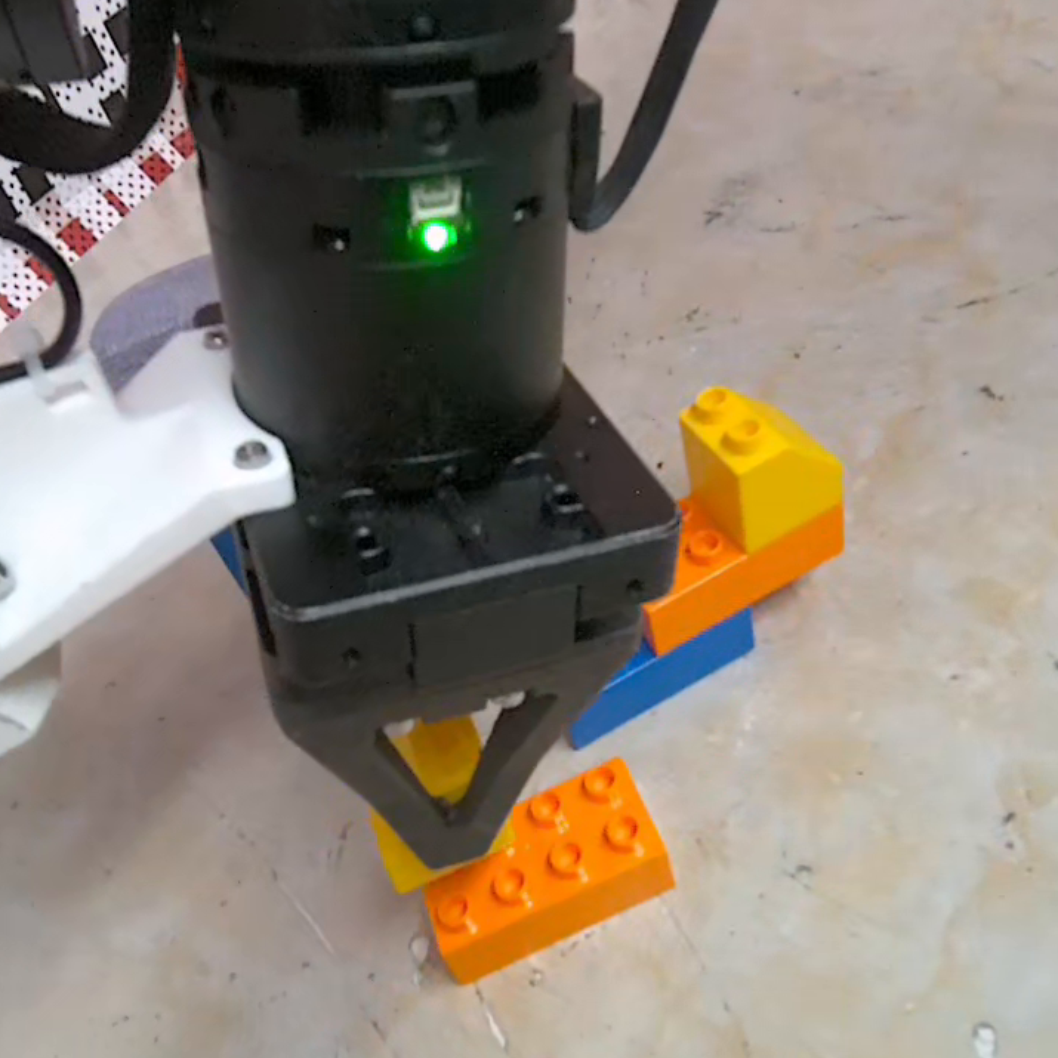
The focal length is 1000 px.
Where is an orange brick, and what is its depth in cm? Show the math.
Position in the image: (589, 863)
Edges: (431, 924), (650, 820)
Size in pixels = √((650 − 431)² + (924 − 820)²) = 242 px
Actual size ≈ 6.2 cm
Distance = focal length × actual size / size in pixels = 1000 × 6.2 / 242 = 25.6 cm
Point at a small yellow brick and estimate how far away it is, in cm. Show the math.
Position in the image: (767, 475)
Edges: (688, 410), (809, 521)
Size in pixels = √((809 − 688)² + (521 − 410)²) = 164 px
Actual size ≈ 4.4 cm
Distance = focal length × actual size / size in pixels = 1000 × 4.4 / 164 = 26.8 cm
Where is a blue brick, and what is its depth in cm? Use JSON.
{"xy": [708, 641], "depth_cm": 29.7}
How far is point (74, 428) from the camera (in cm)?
16.7
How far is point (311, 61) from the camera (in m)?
0.124
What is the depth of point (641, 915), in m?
0.267
